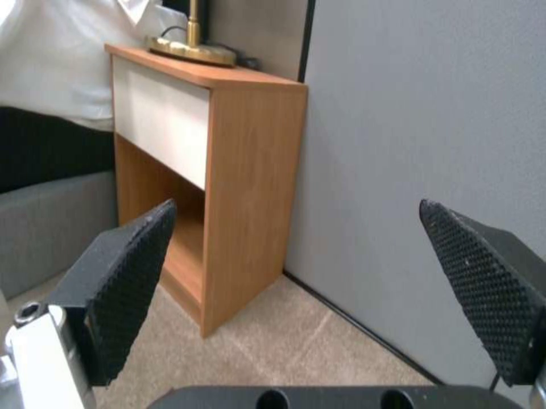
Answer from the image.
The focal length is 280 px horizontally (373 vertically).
What is the distance between the spot at (411, 205) and the spot at (526, 144), measured point to point? (in centimetres) Roughly is fine. Digits only. 20
What is the distance between the spot at (521, 36) and the spot at (388, 380), measured point to point? (in centimetres) Roughly is fine. Digits only. 57
What is the distance between the spot at (219, 315) and the spot at (145, 98), measured point to point? (in centimetres) Roughly is fine. Digits only. 41
does the camera sit more than 35 cm from the spot at (326, 65) Yes.
Say the depth of the spot at (526, 144). (in centimetres) Roughly is fine. Digits only. 45
Tell me how far into the scene the spot at (521, 36) sits, measured from the camera. (in centimetres) Roughly is fine. Digits only. 43
What is the depth value of the spot at (145, 98)? (in centimetres) Roughly is fine. Digits only. 60
